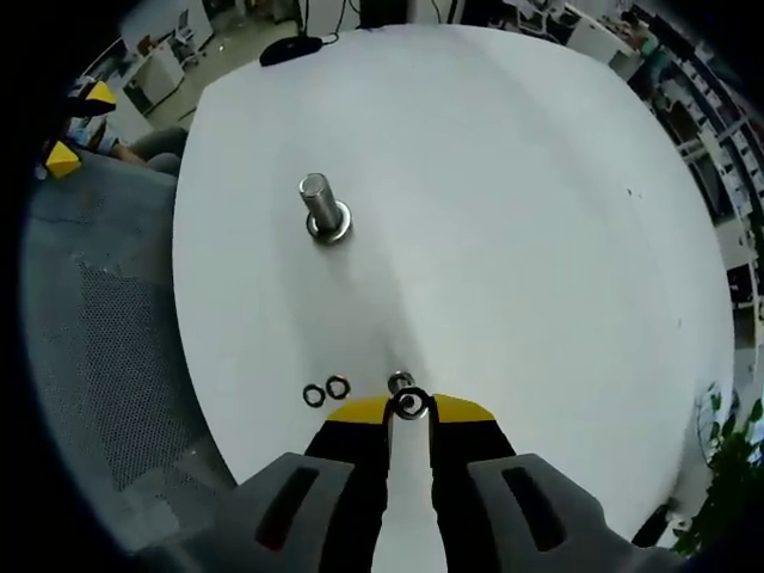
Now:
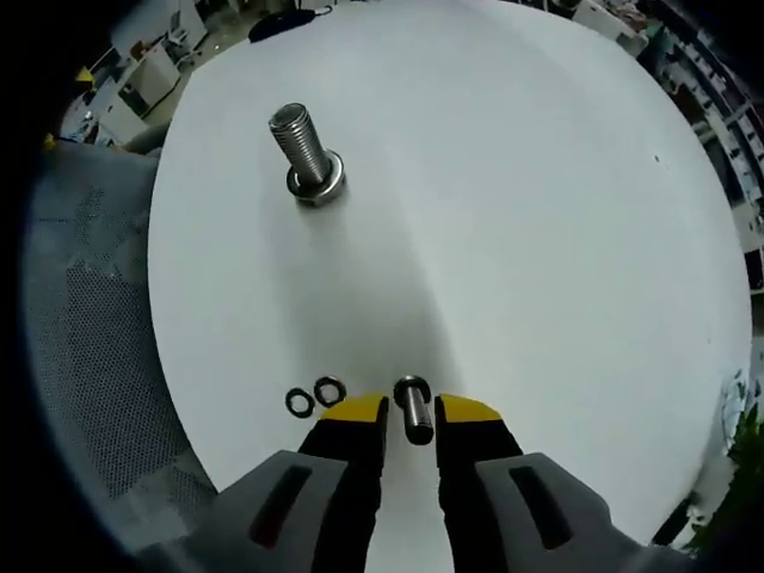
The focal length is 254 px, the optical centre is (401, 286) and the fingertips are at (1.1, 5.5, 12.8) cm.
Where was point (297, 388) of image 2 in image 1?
[312, 384]
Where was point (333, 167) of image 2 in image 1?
[343, 217]
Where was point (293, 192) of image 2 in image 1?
[311, 233]
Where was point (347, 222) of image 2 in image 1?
[354, 261]
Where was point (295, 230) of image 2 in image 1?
[311, 263]
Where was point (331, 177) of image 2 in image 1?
[341, 224]
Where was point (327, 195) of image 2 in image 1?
[339, 238]
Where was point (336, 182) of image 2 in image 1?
[345, 229]
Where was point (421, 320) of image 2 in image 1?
[414, 335]
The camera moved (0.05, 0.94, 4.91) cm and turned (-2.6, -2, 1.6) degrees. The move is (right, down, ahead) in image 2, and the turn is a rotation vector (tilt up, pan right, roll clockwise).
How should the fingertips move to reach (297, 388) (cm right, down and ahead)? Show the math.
In image 1: (312, 384)
Lens distortion: noticeable, but triangulation still works here
Without the rotation = (312, 384) rotated by (2.6, 2, -1.6) degrees = (326, 372)
Disparity in x = 326 - 297 = 29 px
Pixels from centre = 326 - 401 = -75 px
Depth = (focal length × move right - pixels from centre × move ahead) / disparity = (254 × 0.05 - (-75) × 4.91) / 29 = (12.7 - (-368.25)) / 29 = 380.95 / 29 = 13.1 cm
Right of the camera ≈ -6.0 cm
Down from the camera ≈ 6.0 cm
Offset = (right, down, depth) - fingertips = (-6.0, 6.0, 13.1) - (1.1, 5.5, 12.8) = (-7.1, 0.5, 0.3) cm
Between the fingers? no
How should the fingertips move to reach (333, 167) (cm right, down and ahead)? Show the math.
In image 1: (343, 217)
Lens distortion: too large to triangulate
Depth ≈ 13.5 cm
Right of the camera ≈ -4.0 cm
Down from the camera ≈ -7.1 cm
Offset = (right, down, depth) - fingertips = (-4.0, -7.1, 13.5) - (1.1, 5.5, 12.8) = (-5.1, -12.6, 0.7) cm
Between the fingers? no
